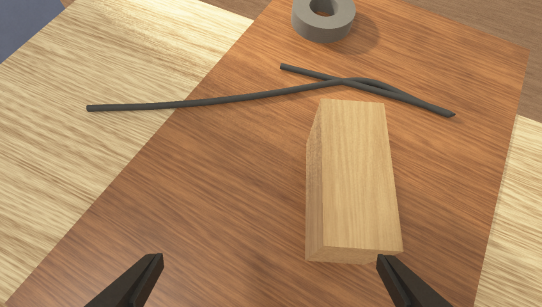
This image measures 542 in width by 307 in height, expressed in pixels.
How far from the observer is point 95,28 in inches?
12.39

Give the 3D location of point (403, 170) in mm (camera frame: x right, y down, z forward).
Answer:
(114, 15, 254)

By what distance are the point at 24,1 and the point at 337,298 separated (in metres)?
0.58

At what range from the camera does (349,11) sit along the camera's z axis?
1.029 ft

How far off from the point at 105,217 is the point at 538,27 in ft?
7.43

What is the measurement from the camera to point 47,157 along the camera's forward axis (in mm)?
247

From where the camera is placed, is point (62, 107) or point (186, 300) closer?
point (186, 300)

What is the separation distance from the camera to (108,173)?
24.3cm

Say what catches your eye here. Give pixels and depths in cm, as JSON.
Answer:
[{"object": "block", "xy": [350, 185], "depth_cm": 17.5}]

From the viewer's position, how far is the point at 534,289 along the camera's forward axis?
218 mm

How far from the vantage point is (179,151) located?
9.95 inches

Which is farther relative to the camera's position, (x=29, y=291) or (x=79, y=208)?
(x=79, y=208)

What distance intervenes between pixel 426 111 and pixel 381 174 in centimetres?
14.3

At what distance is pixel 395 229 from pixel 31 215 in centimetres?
26.0

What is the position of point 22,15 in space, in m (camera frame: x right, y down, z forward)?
(-0.373, -0.208, 0.443)

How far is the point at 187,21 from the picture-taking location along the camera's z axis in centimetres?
32.6

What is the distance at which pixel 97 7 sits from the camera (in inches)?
12.94

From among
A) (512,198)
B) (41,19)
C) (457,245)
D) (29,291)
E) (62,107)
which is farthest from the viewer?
(41,19)
